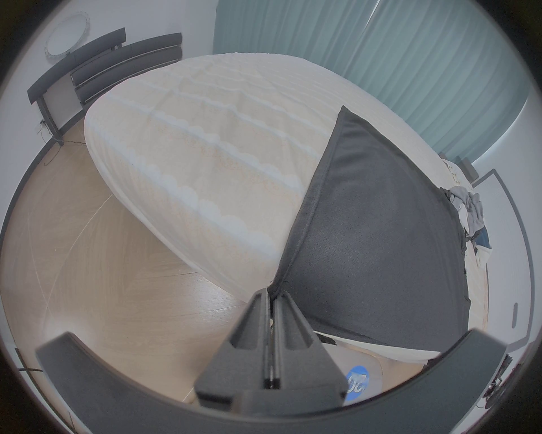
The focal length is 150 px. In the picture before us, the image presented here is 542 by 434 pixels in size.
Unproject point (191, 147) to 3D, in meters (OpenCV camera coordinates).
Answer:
(-0.094, -0.085, 0.153)

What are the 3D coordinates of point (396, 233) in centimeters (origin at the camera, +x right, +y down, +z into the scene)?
(17.1, 2.1, 16.1)

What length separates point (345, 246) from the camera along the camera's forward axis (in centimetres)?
13.2

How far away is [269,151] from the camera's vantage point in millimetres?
179

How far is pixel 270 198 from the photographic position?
150 millimetres

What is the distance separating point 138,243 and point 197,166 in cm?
56.5

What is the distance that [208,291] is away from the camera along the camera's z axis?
0.463 m

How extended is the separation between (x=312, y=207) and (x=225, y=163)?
10.5cm

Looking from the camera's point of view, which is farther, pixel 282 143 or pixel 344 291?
pixel 282 143

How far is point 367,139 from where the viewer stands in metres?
0.246

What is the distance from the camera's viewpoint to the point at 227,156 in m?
0.159

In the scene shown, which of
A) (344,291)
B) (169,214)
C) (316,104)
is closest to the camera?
(344,291)

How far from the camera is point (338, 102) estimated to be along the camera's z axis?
35.7 centimetres

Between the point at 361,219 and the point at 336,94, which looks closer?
the point at 361,219

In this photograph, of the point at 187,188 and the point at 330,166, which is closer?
the point at 187,188

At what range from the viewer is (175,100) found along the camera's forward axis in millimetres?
185

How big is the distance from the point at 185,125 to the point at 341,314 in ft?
0.952

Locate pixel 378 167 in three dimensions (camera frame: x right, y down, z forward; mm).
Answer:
(187, -87, 211)

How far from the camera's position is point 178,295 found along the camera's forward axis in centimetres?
42.5

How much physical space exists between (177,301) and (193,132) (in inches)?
20.64

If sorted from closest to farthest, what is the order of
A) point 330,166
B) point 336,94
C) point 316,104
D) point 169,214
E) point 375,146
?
point 169,214 < point 330,166 < point 375,146 < point 316,104 < point 336,94

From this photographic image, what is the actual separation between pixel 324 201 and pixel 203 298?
0.512m

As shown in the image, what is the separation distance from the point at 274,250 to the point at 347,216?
8.6 cm
